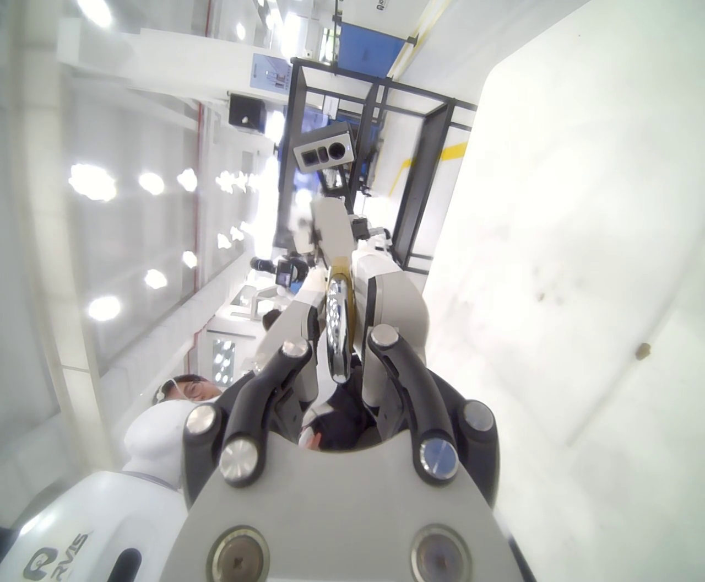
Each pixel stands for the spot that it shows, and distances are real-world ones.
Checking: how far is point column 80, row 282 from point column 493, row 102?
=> roughly 4.47 meters
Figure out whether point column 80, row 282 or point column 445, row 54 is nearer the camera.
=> point column 445, row 54
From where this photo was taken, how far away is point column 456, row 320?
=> roughly 0.46 meters
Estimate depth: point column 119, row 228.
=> roughly 3.80 meters
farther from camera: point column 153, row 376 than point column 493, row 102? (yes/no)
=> yes
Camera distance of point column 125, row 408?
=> roughly 4.01 meters
